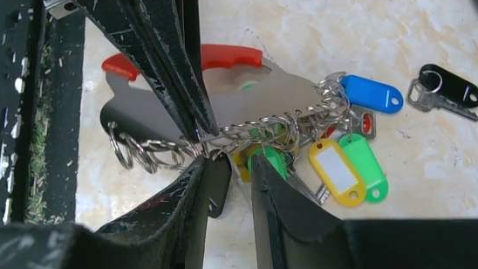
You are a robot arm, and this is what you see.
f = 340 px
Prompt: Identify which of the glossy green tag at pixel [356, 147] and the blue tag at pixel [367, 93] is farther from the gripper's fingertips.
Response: blue tag

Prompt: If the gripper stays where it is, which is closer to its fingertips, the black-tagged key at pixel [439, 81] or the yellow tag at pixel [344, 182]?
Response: yellow tag

